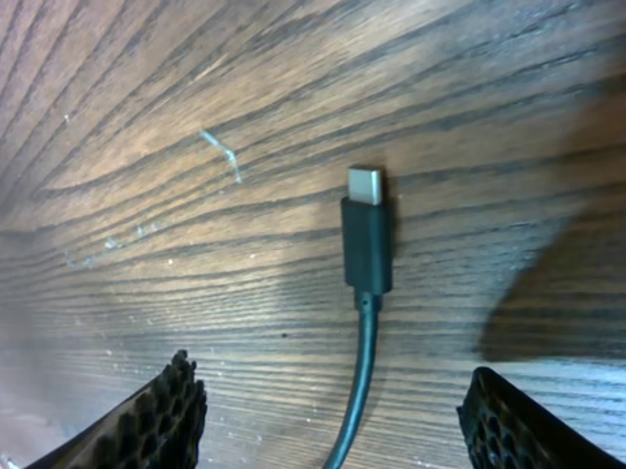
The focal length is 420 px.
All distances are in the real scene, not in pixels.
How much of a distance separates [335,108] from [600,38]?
0.154 feet

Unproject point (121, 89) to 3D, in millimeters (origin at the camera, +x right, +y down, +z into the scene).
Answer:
(-52, -40, 119)

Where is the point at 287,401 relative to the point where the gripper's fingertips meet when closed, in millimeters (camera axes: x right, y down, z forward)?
(-16, 28, 64)

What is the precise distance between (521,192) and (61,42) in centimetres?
12.7

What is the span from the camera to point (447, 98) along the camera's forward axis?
0.074 m

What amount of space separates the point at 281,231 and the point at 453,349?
2.10 inches

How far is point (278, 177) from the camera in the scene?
104 mm

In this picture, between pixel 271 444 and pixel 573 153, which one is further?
pixel 271 444

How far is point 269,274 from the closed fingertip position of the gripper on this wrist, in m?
0.043

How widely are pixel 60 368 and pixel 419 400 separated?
0.884 ft

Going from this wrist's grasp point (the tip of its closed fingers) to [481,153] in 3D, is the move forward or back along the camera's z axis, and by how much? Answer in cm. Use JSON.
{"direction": "back", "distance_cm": 2.0}

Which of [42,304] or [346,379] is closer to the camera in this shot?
[346,379]

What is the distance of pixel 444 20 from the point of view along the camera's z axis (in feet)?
0.223

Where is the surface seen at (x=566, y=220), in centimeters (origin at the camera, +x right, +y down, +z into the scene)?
(4.6, -0.2, 7.3)

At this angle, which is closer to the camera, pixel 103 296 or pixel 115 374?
pixel 103 296

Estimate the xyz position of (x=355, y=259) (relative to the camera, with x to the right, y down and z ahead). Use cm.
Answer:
(0.9, 0.6, 9.3)

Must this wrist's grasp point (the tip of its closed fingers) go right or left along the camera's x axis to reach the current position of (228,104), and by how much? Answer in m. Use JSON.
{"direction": "left", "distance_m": 0.026}

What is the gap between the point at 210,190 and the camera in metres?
0.120

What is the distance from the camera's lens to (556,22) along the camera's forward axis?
0.196 ft

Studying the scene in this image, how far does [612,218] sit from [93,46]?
0.421 feet

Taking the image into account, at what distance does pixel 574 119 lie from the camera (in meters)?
0.065

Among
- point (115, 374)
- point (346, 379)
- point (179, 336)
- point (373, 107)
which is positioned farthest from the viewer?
point (115, 374)

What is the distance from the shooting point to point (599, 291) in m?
0.076

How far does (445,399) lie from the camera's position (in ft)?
0.371

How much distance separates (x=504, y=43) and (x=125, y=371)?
0.773 feet

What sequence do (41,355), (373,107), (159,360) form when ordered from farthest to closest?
(41,355) → (159,360) → (373,107)

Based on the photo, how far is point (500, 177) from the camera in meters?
0.076
